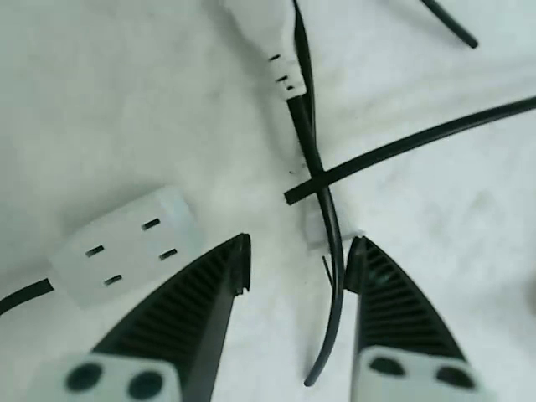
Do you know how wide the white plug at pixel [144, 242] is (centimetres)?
3.1
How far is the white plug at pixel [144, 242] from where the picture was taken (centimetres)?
14.5
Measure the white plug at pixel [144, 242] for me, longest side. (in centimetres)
6.1
